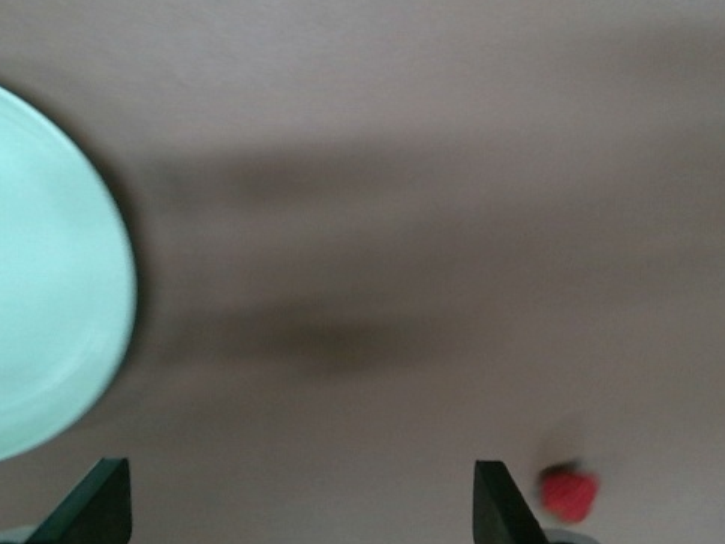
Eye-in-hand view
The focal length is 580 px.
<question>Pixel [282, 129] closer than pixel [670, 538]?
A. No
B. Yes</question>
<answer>B</answer>
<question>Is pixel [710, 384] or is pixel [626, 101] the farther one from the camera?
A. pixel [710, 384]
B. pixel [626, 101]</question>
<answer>A</answer>
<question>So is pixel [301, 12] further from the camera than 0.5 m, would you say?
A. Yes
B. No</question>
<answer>B</answer>
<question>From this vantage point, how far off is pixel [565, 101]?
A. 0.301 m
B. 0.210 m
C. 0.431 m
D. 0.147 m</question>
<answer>A</answer>
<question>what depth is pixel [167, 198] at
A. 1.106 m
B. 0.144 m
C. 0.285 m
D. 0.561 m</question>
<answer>C</answer>
